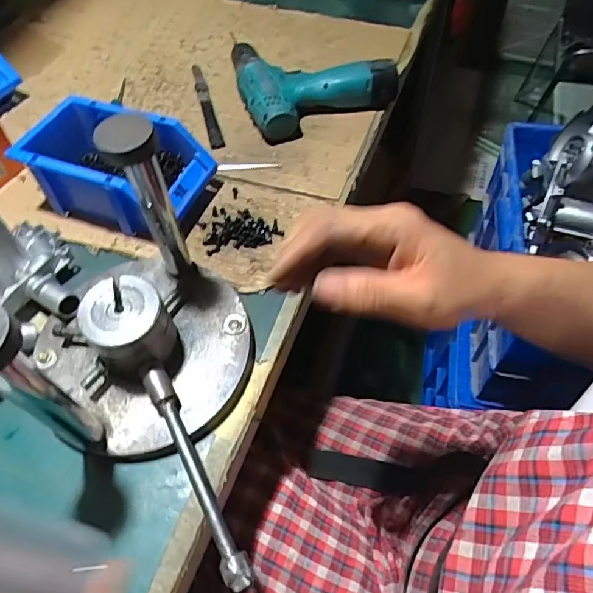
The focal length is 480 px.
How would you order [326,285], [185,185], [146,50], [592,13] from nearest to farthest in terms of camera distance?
[326,285] → [185,185] → [146,50] → [592,13]

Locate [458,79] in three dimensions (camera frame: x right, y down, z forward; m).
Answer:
(0.487, -0.651, 1.447)

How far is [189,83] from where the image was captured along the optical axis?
2.163 ft

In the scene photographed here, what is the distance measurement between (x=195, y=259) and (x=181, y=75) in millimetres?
312

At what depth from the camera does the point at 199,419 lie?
40.2 cm

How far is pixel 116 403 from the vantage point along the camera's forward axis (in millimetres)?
409

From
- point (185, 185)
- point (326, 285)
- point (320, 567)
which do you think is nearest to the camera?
point (326, 285)

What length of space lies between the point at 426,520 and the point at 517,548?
7.46 inches

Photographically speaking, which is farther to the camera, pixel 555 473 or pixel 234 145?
pixel 234 145

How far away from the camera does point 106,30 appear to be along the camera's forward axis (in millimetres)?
705

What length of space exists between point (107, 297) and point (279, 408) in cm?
28.0

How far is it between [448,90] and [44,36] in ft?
3.760

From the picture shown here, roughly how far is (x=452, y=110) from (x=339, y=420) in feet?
4.223

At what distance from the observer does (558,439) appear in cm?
28.1

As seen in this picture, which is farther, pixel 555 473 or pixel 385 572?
pixel 385 572

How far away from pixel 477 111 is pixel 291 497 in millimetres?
1485

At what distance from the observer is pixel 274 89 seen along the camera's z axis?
0.579 metres

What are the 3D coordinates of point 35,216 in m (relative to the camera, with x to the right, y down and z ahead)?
(-0.293, -0.090, 0.541)

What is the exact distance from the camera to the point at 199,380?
1.373ft

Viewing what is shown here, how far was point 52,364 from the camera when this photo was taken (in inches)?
16.93

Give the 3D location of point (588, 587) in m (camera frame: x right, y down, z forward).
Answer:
(0.126, 0.126, 0.209)

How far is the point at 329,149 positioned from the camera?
58.3 cm
